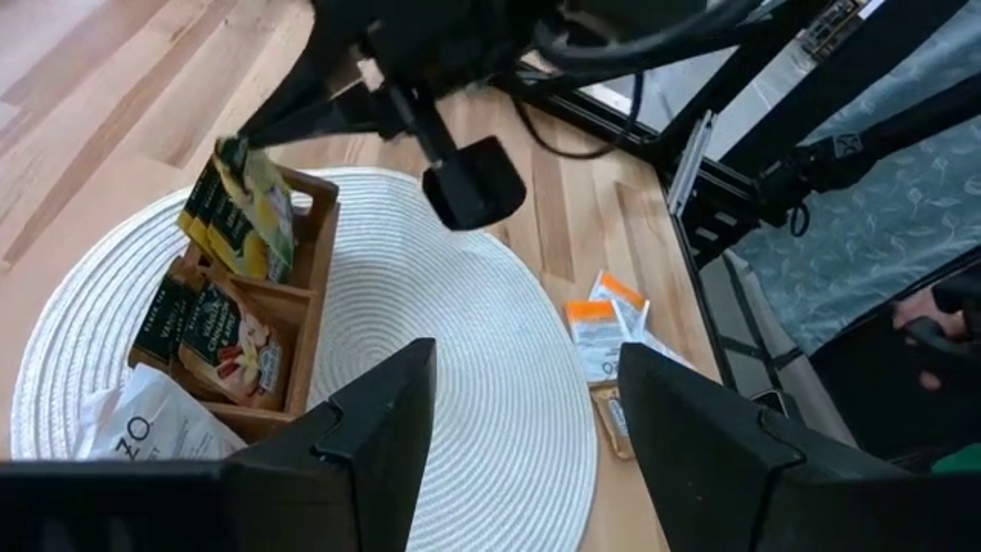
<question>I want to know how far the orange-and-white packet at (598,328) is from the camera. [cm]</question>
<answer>47.1 cm</answer>
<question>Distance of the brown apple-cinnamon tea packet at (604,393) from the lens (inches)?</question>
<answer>17.1 in</answer>
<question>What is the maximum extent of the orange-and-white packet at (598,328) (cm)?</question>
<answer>7.9 cm</answer>
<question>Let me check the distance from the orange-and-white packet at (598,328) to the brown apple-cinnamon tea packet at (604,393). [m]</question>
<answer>0.064 m</answer>
